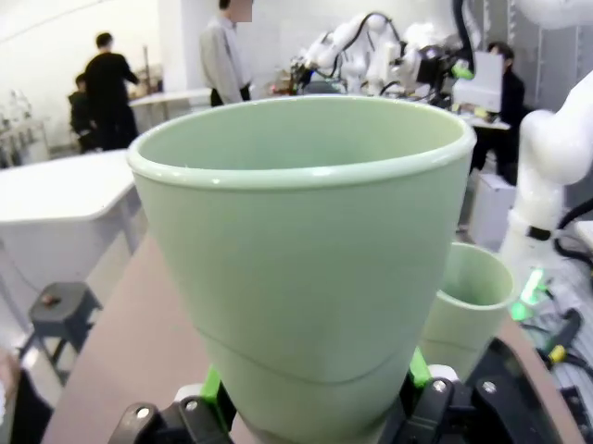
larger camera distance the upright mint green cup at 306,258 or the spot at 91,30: the spot at 91,30
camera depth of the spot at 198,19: 310cm
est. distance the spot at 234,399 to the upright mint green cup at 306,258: 7cm
